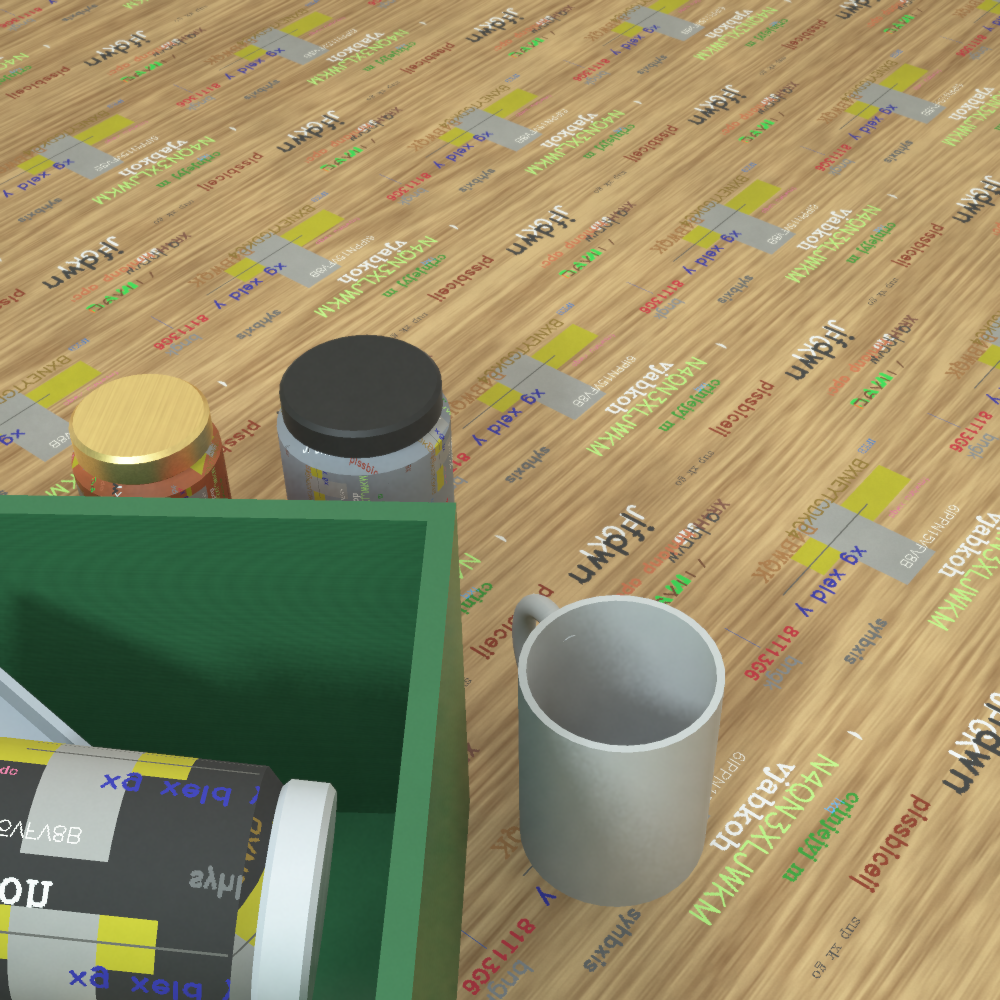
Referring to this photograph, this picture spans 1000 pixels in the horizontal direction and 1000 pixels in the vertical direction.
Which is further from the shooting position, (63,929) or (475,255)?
(475,255)

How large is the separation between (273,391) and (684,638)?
13.32 inches

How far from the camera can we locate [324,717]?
0.60 m

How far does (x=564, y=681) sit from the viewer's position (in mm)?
624

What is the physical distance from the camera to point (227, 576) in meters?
0.55

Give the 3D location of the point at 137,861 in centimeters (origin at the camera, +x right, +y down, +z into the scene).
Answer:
(-9.4, 9.4, 40.8)

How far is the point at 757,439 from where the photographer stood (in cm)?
81.7

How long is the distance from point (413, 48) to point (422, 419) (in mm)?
575

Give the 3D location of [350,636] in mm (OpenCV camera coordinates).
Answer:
(-54, 50, 571)

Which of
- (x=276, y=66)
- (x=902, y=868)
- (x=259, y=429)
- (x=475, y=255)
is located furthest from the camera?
(x=276, y=66)

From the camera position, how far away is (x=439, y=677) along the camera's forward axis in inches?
18.84

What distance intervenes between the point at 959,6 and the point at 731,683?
70.5 cm

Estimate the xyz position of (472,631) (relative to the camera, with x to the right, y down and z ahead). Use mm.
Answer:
(-13, 61, 721)

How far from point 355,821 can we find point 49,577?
0.552 ft

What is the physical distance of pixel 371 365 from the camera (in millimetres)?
671

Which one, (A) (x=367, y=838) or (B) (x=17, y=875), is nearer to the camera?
(B) (x=17, y=875)

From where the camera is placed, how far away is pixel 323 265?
3.083 ft

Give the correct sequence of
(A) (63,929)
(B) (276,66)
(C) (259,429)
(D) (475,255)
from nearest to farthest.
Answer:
(A) (63,929)
(C) (259,429)
(D) (475,255)
(B) (276,66)

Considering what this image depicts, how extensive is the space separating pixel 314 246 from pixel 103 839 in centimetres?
59.7

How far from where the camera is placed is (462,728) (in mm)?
593

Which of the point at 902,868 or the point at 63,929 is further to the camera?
the point at 902,868

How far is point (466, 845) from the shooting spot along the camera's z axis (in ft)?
2.08

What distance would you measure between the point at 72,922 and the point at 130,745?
0.22 metres
